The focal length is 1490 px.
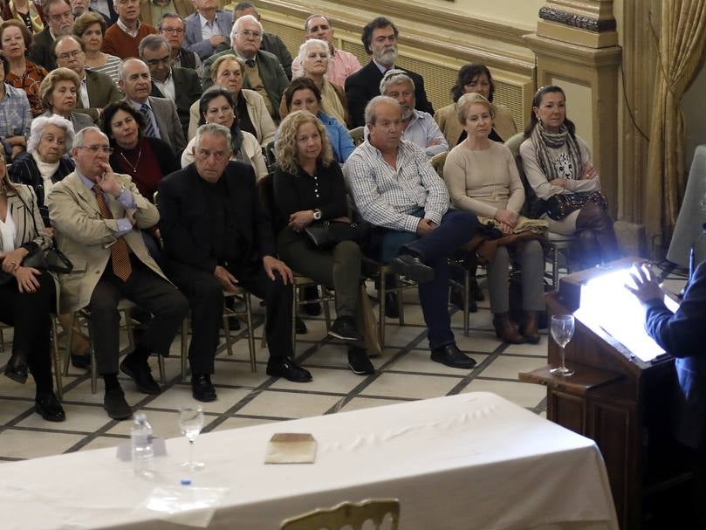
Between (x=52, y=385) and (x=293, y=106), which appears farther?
(x=293, y=106)

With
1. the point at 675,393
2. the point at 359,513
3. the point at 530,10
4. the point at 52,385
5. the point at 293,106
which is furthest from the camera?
the point at 530,10

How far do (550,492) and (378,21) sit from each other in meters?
5.22

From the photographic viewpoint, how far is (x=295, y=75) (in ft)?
29.2

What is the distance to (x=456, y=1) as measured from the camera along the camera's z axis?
10.2m

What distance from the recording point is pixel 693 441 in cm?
435

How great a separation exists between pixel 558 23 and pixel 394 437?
5069 millimetres

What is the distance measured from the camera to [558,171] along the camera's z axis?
7.74m

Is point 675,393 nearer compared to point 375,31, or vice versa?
point 675,393

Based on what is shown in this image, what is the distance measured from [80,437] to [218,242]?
1.19 meters

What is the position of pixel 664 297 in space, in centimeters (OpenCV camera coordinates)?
(94, 10, 453)

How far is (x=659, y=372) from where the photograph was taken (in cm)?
454

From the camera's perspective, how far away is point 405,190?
7.32 m

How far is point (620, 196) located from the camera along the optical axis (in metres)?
8.89

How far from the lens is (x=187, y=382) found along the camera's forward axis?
7006mm

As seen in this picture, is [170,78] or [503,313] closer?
[503,313]

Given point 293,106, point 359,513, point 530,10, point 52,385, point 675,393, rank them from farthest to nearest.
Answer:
point 530,10
point 293,106
point 52,385
point 675,393
point 359,513

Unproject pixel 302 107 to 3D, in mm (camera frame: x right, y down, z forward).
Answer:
(-272, -841, 7987)

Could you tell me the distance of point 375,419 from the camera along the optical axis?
4.57 meters

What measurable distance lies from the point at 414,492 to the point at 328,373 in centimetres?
298

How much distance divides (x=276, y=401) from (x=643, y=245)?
3.03m

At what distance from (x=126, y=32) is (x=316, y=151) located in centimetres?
342

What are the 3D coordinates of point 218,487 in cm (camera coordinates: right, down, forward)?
(-37, 61, 405)
